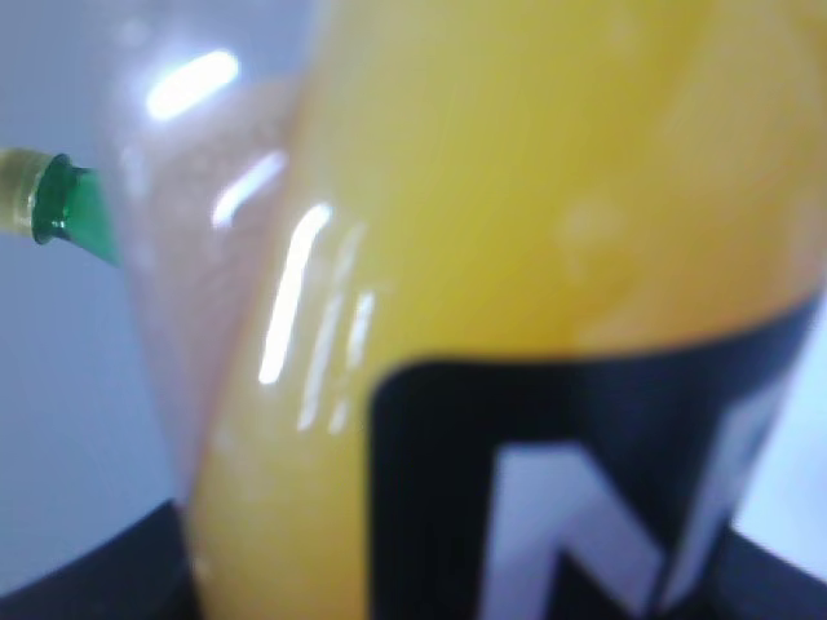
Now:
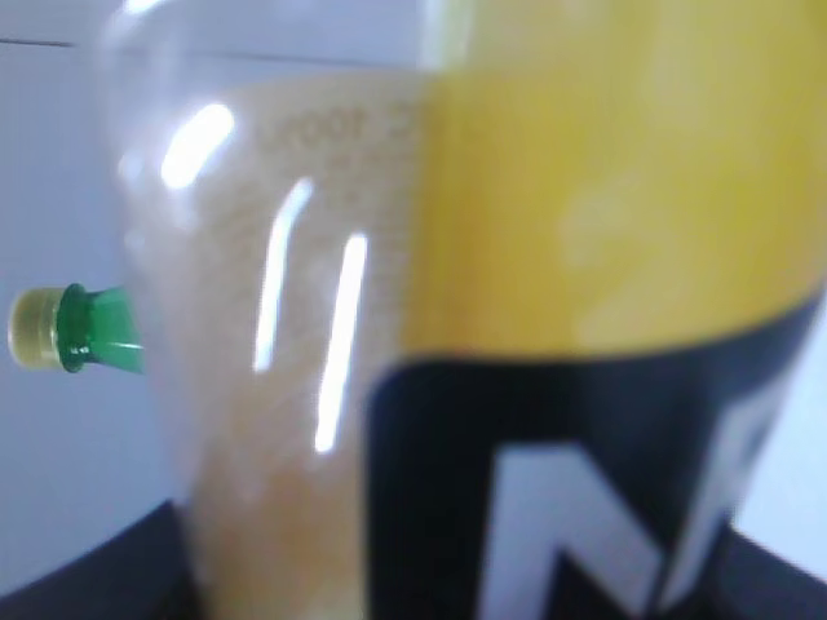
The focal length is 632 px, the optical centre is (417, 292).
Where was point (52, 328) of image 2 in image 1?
[31, 193]
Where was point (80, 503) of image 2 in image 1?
[5, 378]
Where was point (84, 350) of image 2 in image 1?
[59, 224]
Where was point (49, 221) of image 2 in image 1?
[43, 83]
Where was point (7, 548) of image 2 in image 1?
out of view
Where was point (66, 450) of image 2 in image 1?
[1, 322]
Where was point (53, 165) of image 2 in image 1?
[61, 26]
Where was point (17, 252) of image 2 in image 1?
[0, 106]
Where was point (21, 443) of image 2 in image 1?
out of view
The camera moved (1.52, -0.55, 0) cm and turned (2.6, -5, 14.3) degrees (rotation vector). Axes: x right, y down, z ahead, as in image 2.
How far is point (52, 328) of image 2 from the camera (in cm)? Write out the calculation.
Match in image 1: (31, 193)
Lens distortion: small
With the camera's turn undone = (31, 193) rotated by (-2.6, 5, -14.3) degrees = (95, 313)
Shift in x = 95 − 52 = 43 px
Pixels from centre = 95 − 417 = -322 px
Depth = (focal length × move right − pixels from centre × move ahead) ÷ shift = (632 × 1.52 − (-322) × 0) ÷ 43 = (960.64 − 0) ÷ 43 = 960.64 ÷ 43 = 22.3 cm
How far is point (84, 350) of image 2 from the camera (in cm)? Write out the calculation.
Match in image 1: (59, 224)
Lens distortion: small
With the camera's turn undone = (59, 224) rotated by (-2.6, 5, -14.3) degrees = (126, 335)
Shift in x = 126 − 84 = 42 px
Pixels from centre = 126 − 417 = -291 px
Depth = (focal length × move right − pixels from centre × move ahead) ÷ shift = (632 × 1.52 − (-291) × 0) ÷ 42 = (960.64 − 0) ÷ 42 = 960.64 ÷ 42 = 22.9 cm
